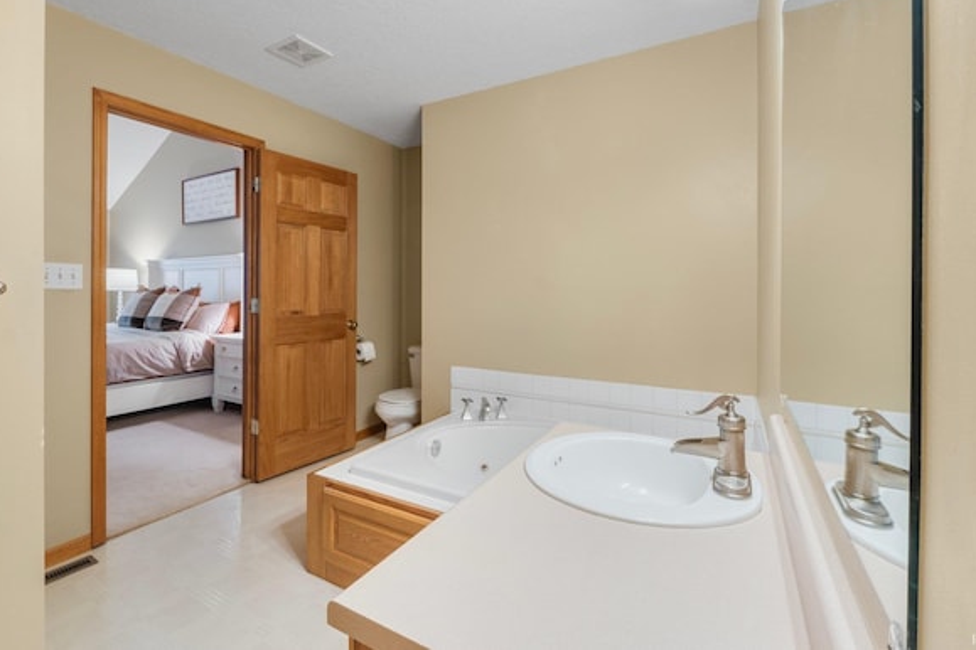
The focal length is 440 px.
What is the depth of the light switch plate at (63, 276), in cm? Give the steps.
Endpoints: (44, 276), (83, 276)
Real span: about 16.7 cm
Span in pixels = 83 - 44 = 39 px
Depth = focal length * real span / span in pixels = 440 * 16.7 / 39 = 188.4 cm
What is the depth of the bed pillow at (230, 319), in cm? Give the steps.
Endpoints: (230, 302), (230, 333)
Real span: about 31.3 cm
Span in pixels = 333 - 302 = 31 px
Depth = focal length * real span / span in pixels = 440 * 31.3 / 31 = 444.3 cm
